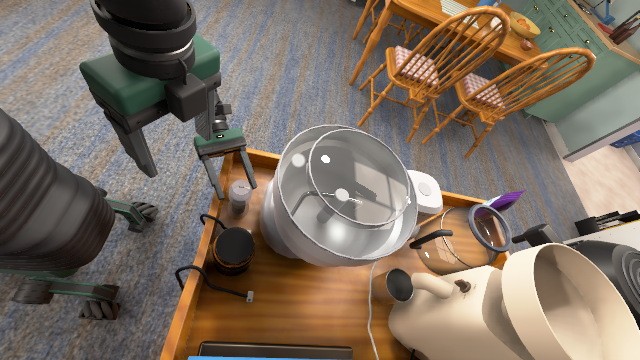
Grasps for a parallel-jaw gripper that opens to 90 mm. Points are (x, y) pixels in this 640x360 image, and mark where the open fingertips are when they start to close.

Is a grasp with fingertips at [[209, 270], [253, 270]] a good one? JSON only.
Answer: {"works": false, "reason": "slips"}

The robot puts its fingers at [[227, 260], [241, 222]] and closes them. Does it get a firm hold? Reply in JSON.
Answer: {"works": false, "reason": "finger_hits_object"}

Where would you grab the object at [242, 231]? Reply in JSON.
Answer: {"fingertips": [[211, 248], [254, 252]]}

